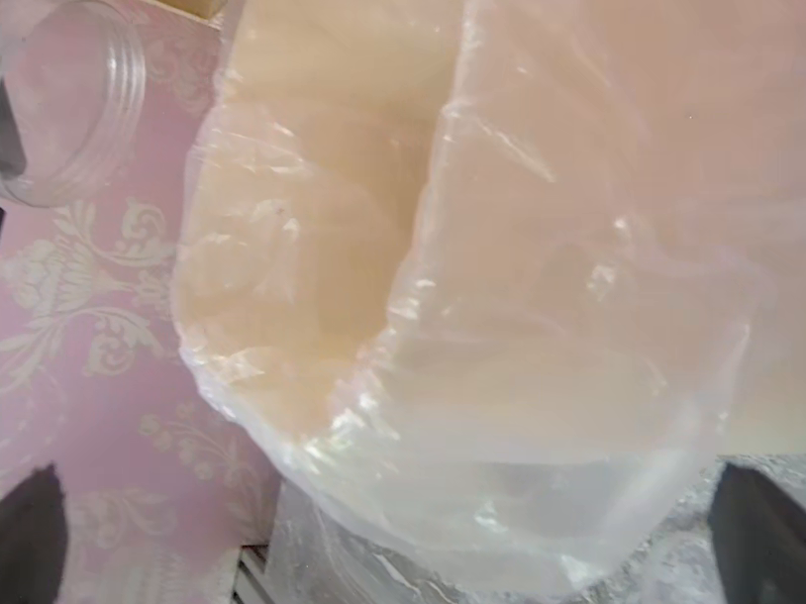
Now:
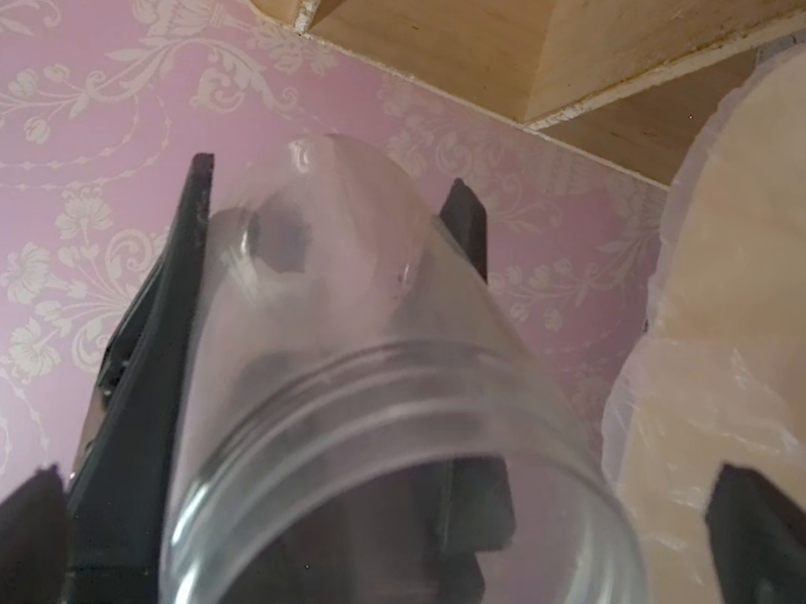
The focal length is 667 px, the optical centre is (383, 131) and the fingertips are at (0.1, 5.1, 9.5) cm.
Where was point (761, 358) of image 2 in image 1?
[289, 116]
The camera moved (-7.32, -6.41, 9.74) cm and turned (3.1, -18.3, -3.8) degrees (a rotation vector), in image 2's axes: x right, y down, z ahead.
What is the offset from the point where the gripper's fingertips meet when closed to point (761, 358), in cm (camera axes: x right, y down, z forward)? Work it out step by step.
Same point in image 1: (289, 116)
Lens distortion: small
With the camera's turn undone = (289, 116) rotated by (-3.1, 18.3, 3.8) degrees = (504, 153)
Shift in x = 504 - 761 = -257 px
Pixels from centre = 504 - 383 = 121 px
Depth = (focal length × move right - pixels from centre × move ahead) / shift = (667 × (-7.32) - 121 × 9.74) / (-257) = (-4882.44 - 1178.54) / (-257) = -6060.98 / (-257) = 23.6 cm
Right of the camera ≈ 13.4 cm
Down from the camera ≈ 7.5 cm
From the fingertips = (right, down, depth) - fingertips = (13.4, 7.5, 23.6) - (0.1, 5.1, 9.5) = (13.3, 2.4, 14.1) cm
Is that point where the fingertips would close? no
